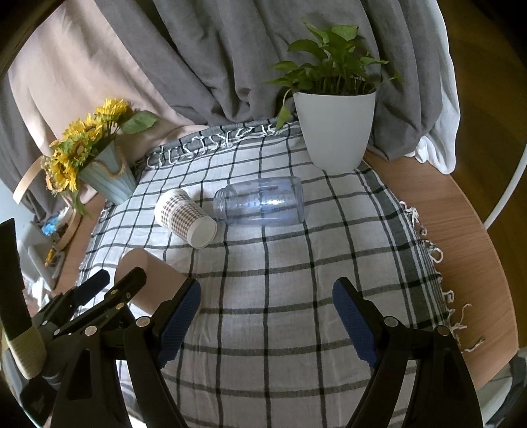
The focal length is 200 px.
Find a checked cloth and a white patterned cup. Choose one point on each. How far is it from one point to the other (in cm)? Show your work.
Checked cloth: pixel (267, 354), depth ≈ 19.6 cm
White patterned cup: pixel (176, 211), depth ≈ 28.4 cm
Offset in the image plane ≈ 21.5 cm
Depth offset = 28.4 − 19.6 = 8.8 cm
Total distance = √(offset in the image plane² + depth offset²) = √(21.5² + 8.8²) = 23.2 cm
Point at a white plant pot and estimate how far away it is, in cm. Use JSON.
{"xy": [335, 123], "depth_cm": 26.3}
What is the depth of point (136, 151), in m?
0.477
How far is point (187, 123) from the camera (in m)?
0.499
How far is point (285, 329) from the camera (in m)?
0.211
